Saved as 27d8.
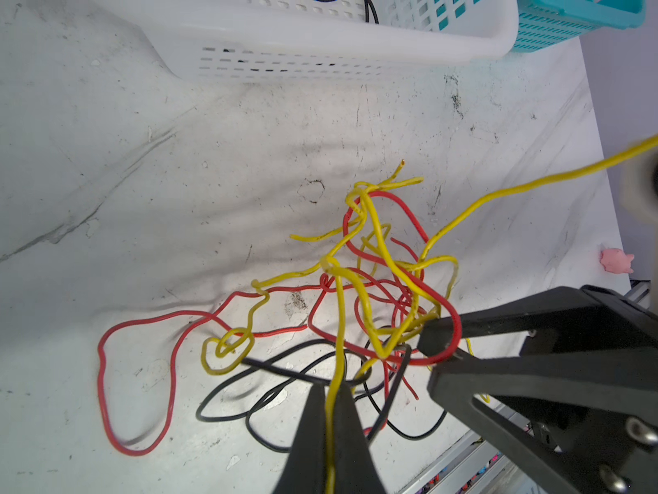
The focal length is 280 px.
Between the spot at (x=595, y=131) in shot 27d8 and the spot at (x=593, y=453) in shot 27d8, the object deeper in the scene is the spot at (x=595, y=131) in shot 27d8.
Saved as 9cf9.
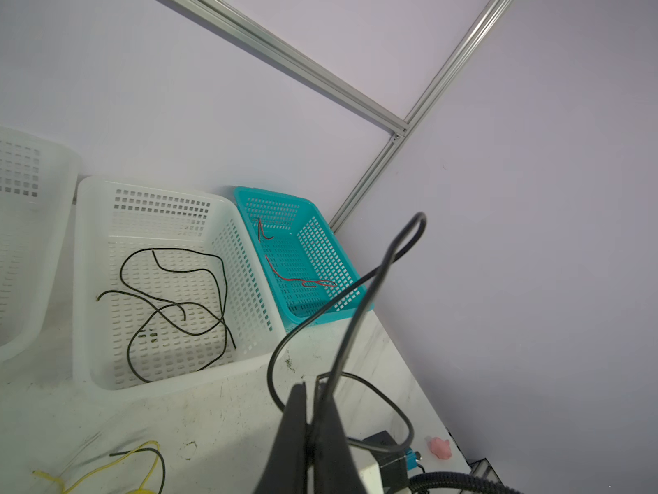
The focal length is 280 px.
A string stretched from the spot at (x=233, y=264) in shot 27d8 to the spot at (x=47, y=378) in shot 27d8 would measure 12 centimetres.
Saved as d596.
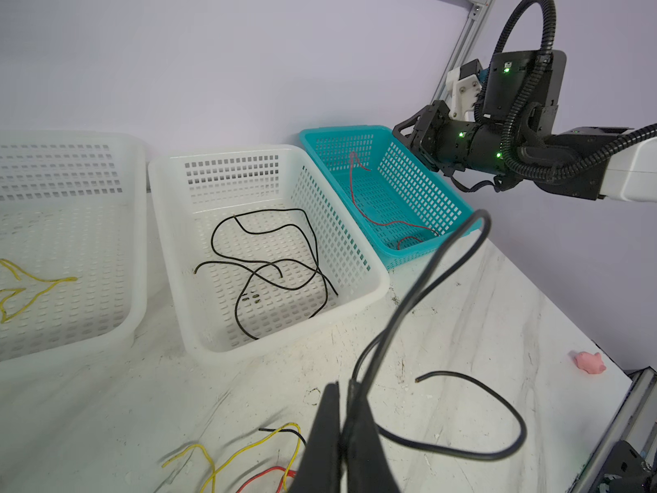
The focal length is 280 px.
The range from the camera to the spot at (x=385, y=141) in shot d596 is 70 centimetres.
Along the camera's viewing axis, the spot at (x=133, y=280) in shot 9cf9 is 45 centimetres out.
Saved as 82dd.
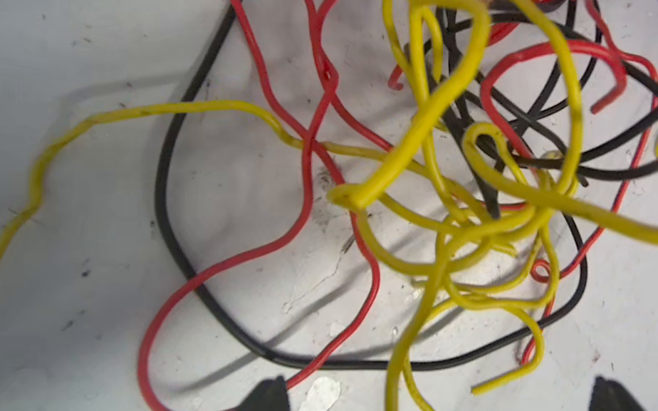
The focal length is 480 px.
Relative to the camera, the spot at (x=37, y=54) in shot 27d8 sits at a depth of 16 centimetres.
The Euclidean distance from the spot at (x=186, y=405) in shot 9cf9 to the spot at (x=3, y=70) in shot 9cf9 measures 51 centimetres.
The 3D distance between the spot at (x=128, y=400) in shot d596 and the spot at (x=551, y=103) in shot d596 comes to 57 centimetres.
